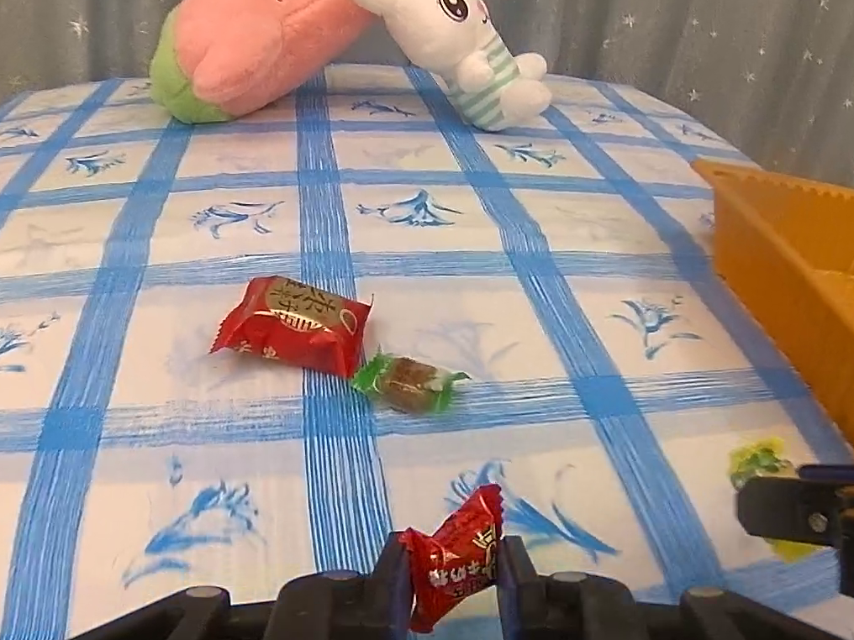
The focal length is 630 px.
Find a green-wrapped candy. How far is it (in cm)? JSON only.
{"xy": [408, 382], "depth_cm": 25.6}
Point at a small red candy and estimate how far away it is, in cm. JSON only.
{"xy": [456, 571], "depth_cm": 14.0}
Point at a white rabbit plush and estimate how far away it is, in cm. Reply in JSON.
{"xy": [467, 55], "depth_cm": 45.3}
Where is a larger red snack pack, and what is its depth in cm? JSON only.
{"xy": [291, 323], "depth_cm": 25.6}
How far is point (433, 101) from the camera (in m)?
0.56
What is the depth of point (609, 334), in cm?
32.1
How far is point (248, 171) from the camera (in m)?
0.40
